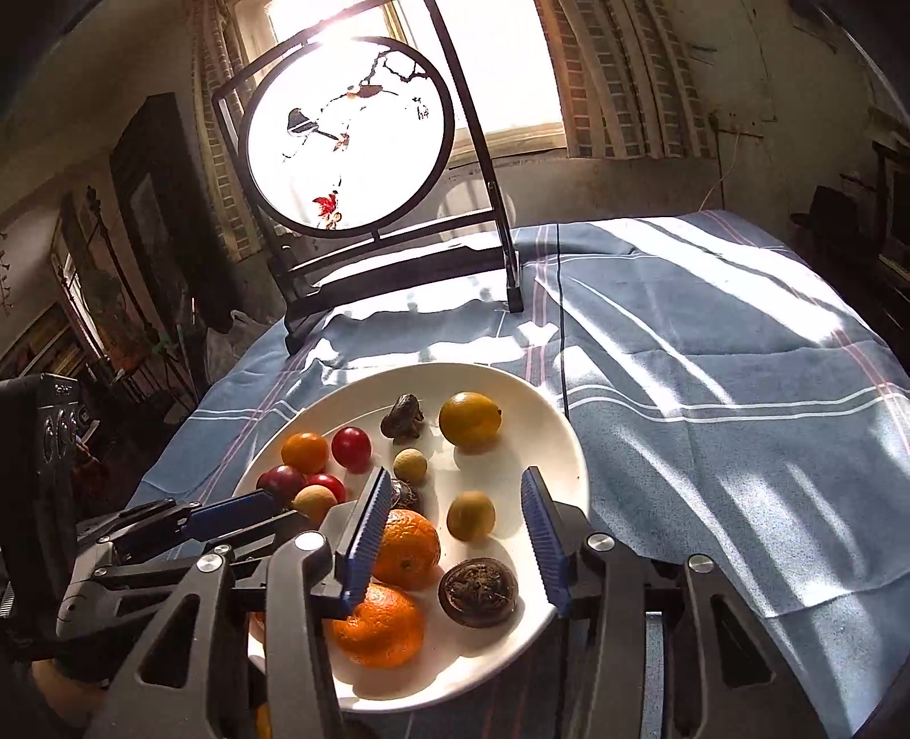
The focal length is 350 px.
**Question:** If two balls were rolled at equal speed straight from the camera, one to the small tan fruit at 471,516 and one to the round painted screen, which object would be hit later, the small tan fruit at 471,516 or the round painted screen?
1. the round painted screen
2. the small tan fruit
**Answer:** 1

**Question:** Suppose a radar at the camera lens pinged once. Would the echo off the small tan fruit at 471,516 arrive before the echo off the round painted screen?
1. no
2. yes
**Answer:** 2

